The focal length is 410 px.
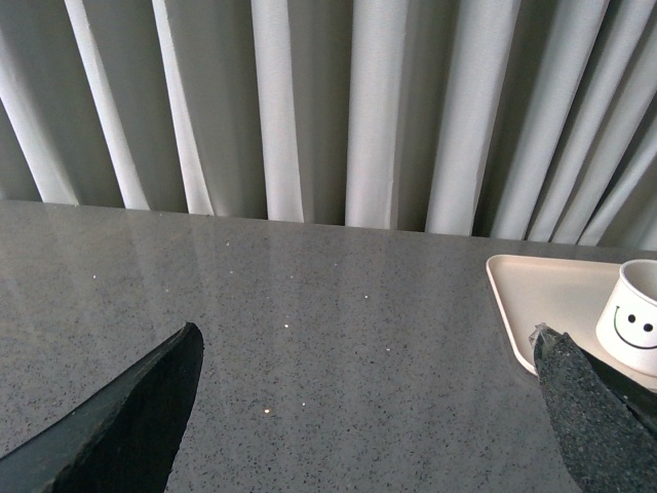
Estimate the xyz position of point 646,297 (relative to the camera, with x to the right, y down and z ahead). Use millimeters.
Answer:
(299, 42, 381)

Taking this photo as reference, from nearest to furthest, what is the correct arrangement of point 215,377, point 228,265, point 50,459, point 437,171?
1. point 50,459
2. point 215,377
3. point 228,265
4. point 437,171

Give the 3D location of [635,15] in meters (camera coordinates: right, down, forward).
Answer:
(0.335, -0.257, 0.442)

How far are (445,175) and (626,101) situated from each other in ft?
0.77

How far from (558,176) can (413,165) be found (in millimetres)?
204

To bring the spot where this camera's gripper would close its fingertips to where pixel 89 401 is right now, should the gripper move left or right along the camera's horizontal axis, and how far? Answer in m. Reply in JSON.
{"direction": "left", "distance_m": 0.051}

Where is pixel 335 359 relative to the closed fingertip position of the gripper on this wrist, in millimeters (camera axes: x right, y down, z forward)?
(-1, 89, 320)

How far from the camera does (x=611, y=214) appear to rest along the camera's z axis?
60.1cm

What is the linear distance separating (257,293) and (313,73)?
1.004 ft

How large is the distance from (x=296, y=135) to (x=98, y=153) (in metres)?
0.37

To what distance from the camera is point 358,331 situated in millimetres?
459

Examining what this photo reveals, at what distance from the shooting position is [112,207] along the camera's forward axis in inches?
28.10

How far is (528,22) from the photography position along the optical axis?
1.643ft

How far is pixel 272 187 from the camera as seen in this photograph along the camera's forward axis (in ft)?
2.15

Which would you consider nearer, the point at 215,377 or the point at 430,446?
the point at 430,446

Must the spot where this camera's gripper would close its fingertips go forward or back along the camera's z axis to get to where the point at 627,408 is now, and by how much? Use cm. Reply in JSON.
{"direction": "back", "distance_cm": 3.1}

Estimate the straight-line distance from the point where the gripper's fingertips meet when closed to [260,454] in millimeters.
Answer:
279

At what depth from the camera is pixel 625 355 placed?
1.367 ft

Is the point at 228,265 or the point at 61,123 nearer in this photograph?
the point at 228,265

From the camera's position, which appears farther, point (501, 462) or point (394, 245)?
point (394, 245)

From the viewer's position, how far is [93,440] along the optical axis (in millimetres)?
63

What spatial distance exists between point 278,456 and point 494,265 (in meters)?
0.40

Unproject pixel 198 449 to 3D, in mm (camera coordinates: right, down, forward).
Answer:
(-106, 162, 335)

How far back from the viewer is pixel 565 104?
0.51 m

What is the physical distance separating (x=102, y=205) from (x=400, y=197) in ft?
1.79

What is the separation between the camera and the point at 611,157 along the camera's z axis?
0.54 metres

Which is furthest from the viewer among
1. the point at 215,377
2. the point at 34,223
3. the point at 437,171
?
the point at 34,223
